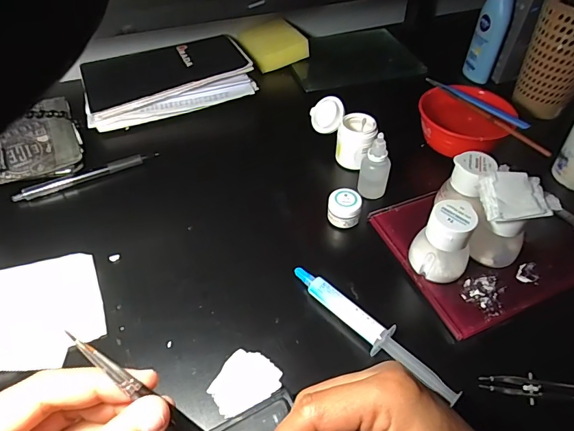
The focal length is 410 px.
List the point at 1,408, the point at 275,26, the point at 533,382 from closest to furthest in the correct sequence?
1. the point at 1,408
2. the point at 533,382
3. the point at 275,26

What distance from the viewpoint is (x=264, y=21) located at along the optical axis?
64.9 cm

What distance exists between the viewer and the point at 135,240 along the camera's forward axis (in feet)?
1.337

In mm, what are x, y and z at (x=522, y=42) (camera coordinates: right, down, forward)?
(320, -234, 538)

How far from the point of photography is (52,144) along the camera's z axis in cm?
45.5

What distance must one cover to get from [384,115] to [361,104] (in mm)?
37

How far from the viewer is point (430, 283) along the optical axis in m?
0.354

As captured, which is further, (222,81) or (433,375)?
(222,81)

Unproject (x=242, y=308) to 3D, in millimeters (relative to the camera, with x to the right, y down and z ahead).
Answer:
(-38, 79, 353)

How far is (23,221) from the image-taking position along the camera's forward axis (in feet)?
1.418

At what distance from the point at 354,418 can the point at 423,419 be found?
33 millimetres

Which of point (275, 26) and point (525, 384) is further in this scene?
point (275, 26)

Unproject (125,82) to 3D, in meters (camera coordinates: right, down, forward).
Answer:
(-0.207, -0.171, 0.543)

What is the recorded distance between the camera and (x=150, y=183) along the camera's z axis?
0.467 metres

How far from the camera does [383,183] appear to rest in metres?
0.437

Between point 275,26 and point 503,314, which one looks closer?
point 503,314

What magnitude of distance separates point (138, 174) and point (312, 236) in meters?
0.213

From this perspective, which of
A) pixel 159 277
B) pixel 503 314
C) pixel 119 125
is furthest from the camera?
pixel 119 125

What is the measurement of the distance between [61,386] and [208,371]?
14.2cm

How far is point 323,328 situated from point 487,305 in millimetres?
140

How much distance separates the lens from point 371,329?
1.059 ft

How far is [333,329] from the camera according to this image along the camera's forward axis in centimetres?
33.9

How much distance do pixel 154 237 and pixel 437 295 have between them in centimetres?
27.1
